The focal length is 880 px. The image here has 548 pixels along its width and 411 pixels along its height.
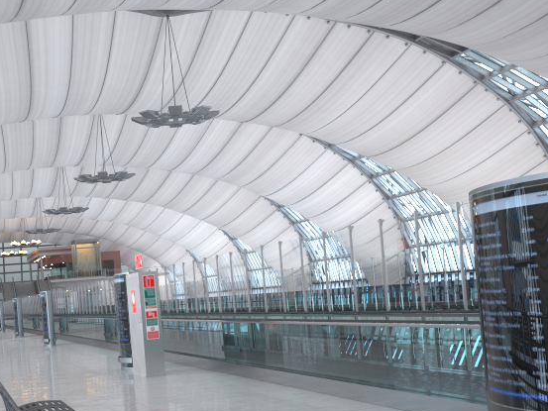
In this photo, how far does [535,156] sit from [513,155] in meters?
1.15

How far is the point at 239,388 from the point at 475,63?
3740 centimetres

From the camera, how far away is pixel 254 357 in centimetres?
1340

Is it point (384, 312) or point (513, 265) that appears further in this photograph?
point (384, 312)

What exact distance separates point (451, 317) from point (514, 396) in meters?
5.30

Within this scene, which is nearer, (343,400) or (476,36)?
(343,400)

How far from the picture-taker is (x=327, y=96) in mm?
48444

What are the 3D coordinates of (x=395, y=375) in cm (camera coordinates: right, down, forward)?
(128, 180, 933)

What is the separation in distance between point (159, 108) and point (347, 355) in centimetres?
4041

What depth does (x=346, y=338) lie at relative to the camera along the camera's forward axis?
34.1 feet

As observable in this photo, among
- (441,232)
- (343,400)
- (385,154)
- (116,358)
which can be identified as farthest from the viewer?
(385,154)

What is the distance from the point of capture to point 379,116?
4990 centimetres

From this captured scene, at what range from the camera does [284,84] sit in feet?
155

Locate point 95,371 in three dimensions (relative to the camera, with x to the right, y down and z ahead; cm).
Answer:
(-347, 324, 1676)

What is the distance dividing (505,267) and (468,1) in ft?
96.7

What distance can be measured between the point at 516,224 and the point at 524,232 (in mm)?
75

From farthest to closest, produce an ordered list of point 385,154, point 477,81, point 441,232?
point 385,154
point 477,81
point 441,232

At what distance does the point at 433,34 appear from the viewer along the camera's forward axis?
3774cm

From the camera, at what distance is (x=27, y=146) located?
59959 mm

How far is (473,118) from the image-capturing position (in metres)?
49.5

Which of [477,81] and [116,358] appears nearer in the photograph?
[116,358]

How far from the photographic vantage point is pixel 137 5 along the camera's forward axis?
3256 cm

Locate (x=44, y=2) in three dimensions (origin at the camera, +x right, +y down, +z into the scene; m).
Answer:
(-7.67, -6.76, 29.32)
